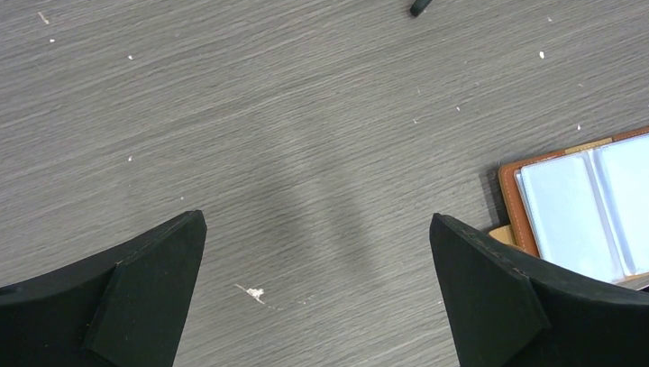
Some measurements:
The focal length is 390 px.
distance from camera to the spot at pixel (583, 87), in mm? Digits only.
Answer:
295
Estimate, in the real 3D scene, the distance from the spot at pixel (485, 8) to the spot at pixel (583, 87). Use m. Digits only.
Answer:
0.096
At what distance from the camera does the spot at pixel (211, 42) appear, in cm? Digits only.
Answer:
27.8
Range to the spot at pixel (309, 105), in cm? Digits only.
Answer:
27.9
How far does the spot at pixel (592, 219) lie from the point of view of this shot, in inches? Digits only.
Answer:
10.8
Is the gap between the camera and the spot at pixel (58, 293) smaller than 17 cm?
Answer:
yep
